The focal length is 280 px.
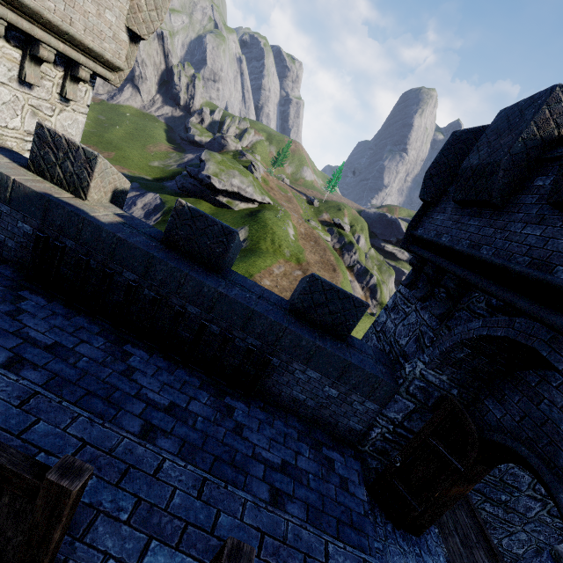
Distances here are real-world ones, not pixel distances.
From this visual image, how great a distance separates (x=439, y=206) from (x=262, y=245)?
33008mm

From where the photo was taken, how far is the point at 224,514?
2668 millimetres

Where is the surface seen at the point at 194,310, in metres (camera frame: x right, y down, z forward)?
(-1.66, 0.55, 5.38)

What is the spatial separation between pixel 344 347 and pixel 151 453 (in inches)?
154

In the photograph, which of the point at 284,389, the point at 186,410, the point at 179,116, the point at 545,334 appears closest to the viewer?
the point at 545,334

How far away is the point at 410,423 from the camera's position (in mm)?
5520

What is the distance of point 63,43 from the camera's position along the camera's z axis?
19.6 feet

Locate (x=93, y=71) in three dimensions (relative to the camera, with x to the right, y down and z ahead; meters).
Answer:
(-4.60, -5.14, 6.89)

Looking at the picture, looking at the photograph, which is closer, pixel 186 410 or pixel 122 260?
pixel 186 410

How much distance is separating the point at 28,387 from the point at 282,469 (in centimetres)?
373

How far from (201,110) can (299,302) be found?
8257 centimetres

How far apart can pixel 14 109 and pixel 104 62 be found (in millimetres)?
2353

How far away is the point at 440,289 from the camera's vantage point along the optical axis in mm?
6051

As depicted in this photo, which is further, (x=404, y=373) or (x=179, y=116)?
(x=179, y=116)

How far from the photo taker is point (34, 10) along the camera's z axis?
510 centimetres

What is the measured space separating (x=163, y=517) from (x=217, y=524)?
50 centimetres

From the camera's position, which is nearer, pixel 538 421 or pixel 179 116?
pixel 538 421

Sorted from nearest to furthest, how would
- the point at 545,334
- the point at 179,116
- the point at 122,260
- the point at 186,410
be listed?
the point at 545,334 → the point at 186,410 → the point at 122,260 → the point at 179,116

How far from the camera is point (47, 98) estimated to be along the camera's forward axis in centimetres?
660

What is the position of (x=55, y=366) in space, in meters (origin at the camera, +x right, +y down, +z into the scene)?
(-3.38, 1.27, 4.22)

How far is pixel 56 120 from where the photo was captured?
7.05 meters

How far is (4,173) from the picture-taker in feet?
16.5

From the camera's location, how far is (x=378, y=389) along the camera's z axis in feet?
17.8
